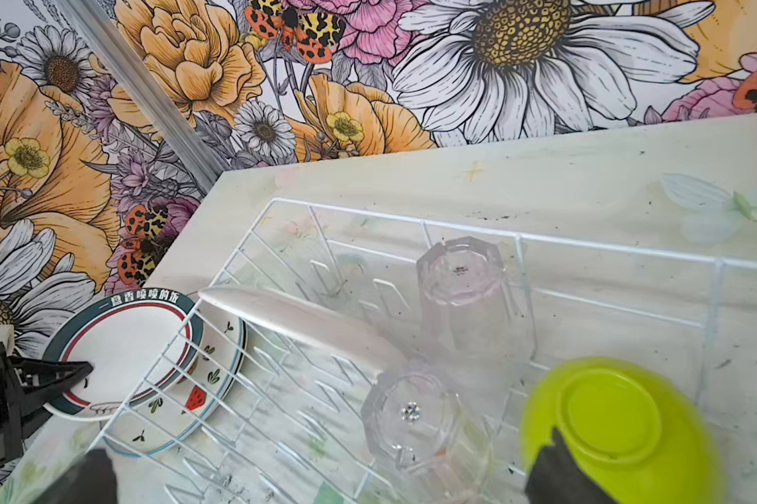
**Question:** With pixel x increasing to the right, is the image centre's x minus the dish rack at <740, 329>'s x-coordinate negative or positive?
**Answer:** negative

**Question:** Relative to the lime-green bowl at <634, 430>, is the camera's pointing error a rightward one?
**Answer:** no

